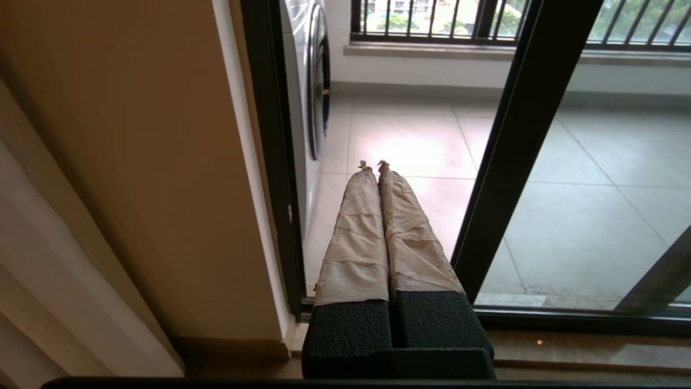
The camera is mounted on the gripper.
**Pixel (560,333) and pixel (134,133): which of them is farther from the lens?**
Pixel (560,333).

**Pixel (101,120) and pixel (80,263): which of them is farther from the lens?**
Pixel (80,263).

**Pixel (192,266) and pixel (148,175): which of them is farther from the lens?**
Pixel (192,266).

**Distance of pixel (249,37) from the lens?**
0.477m.

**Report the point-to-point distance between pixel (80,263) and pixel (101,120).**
0.249m.

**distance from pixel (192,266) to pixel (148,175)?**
0.240m.

